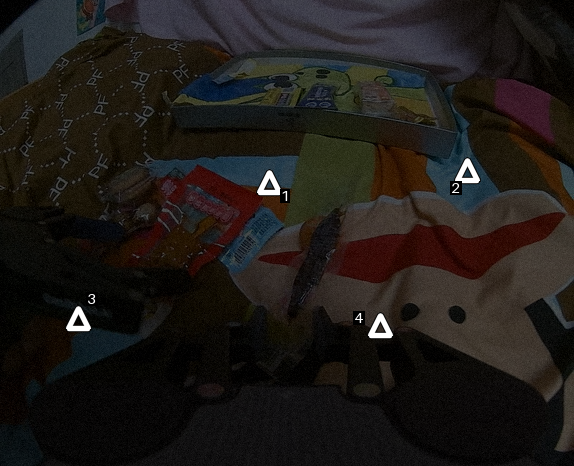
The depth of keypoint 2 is 10 inches.
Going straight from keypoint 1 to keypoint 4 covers 7 inches.
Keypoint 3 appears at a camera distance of 3 inches.
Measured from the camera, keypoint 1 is 10 inches away.
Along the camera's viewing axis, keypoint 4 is 7 inches out.
